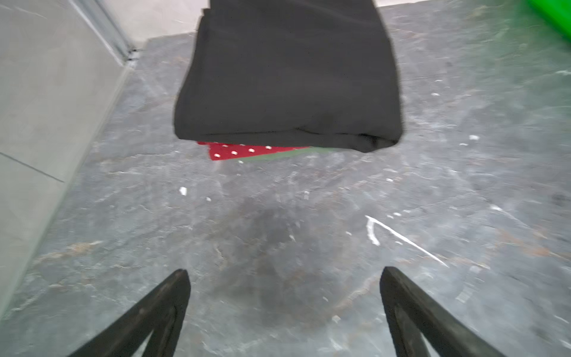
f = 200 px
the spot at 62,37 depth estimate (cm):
32
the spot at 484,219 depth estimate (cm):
18
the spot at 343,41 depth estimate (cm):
20
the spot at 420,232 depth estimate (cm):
18
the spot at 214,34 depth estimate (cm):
20
